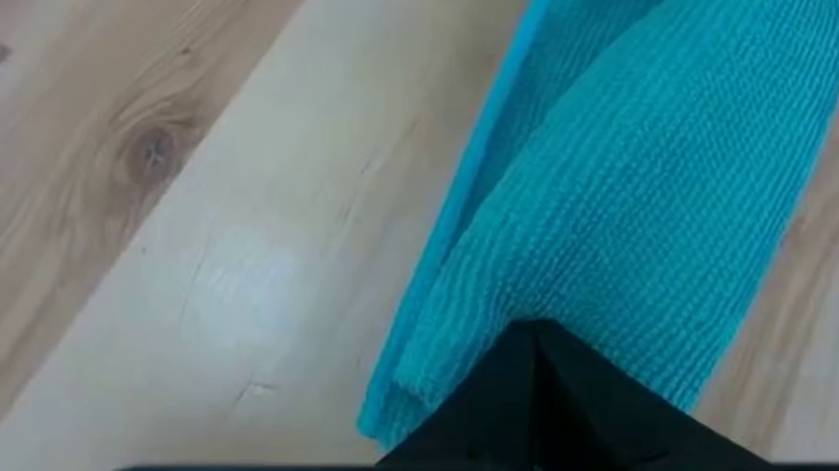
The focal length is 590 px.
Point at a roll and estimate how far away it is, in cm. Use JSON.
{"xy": [486, 307], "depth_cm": 10.0}
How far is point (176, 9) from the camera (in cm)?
12.1
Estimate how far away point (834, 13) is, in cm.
12.1
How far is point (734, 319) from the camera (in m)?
0.112
